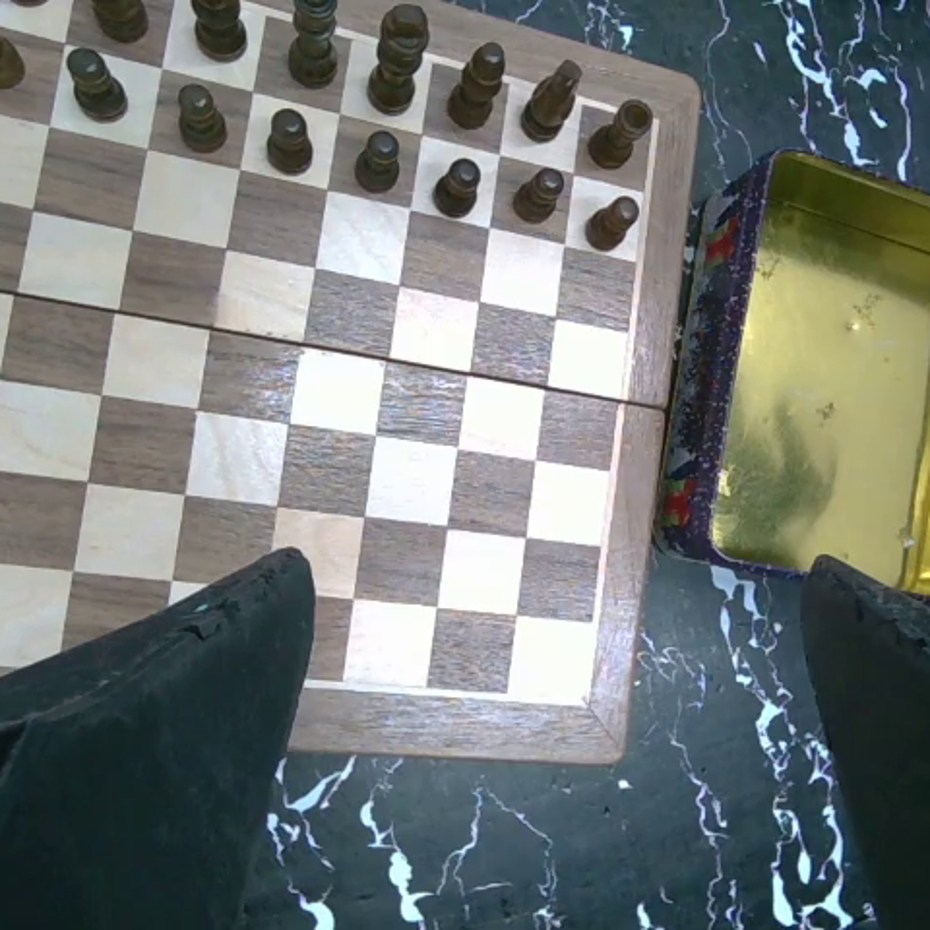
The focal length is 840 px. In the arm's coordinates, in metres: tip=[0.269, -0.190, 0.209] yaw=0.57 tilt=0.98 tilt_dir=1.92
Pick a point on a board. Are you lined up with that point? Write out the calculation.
Board: at (175, 359)
Where the gripper would land if lowered vertically: (418, 551)
Error right in the image ~ -0.084 m
Error up in the image ~ 0.067 m
Image right, in the arm's axes = (cos(yaw), sin(yaw)) = (cos(0.57), sin(0.57)) = (0.842, 0.540)
Image up, in the arm's axes = (-sin(yaw), cos(yaw)) = (-0.540, 0.842)
Move = error right * image right + error up * image up = -0.084 * (0.842, 0.540) + 0.067 * (-0.540, 0.842) = (-0.107, 0.011) m
New position = tip + move = (0.269, -0.190) + (-0.107, 0.011) = (0.162, -0.179) m
Length of the move = sqrt((-0.107)**2 + 0.011**2) = 0.108 m
Lined up (within 0.02 m)? 0.108 >= 0.02, so no
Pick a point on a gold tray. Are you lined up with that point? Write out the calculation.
Gold tray: at (894, 460)
Where the gripper would land if lowered vertically: (418, 551)
Error right in the image ~ 0.227 m
Error up in the image ~ 0.041 m
Image right, in the arm's axes = (cos(yaw), sin(yaw)) = (cos(0.57), sin(0.57)) = (0.842, 0.540)
Image up, in the arm's axes = (-sin(yaw), cos(yaw)) = (-0.540, 0.842)
Move = error right * image right + error up * image up = 0.227 * (0.842, 0.540) + 0.041 * (-0.540, 0.842) = (0.169, 0.157) m
New position = tip + move = (0.269, -0.190) + (0.169, 0.157) = (0.438, -0.033) m
Length of the move = sqrt(0.169**2 + 0.157**2) = 0.231 m
Lined up (within 0.02 m)? 0.231 >= 0.02, so no
